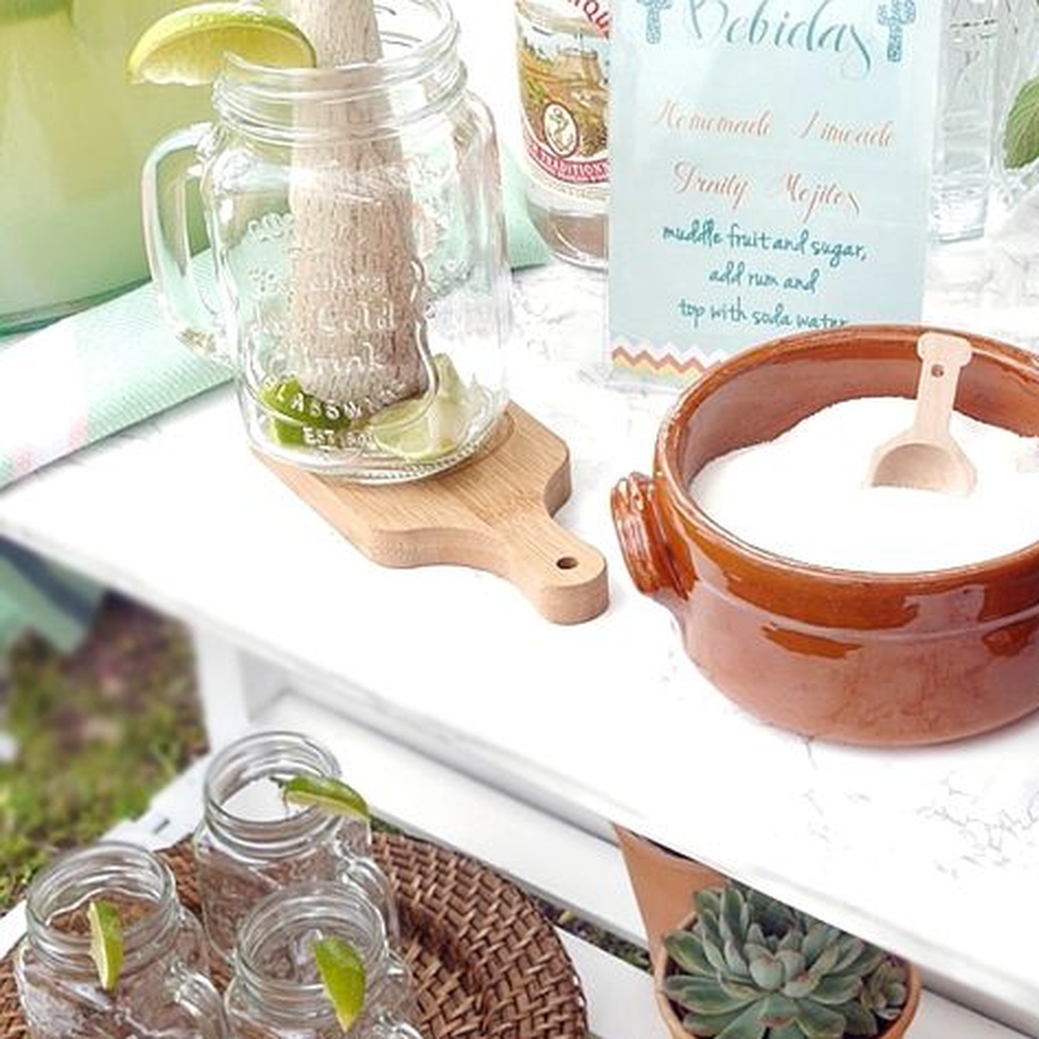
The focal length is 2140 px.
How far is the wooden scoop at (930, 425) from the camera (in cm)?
78.2
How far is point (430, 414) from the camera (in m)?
0.861
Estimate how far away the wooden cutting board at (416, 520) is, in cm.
83.5
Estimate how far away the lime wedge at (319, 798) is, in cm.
112.5
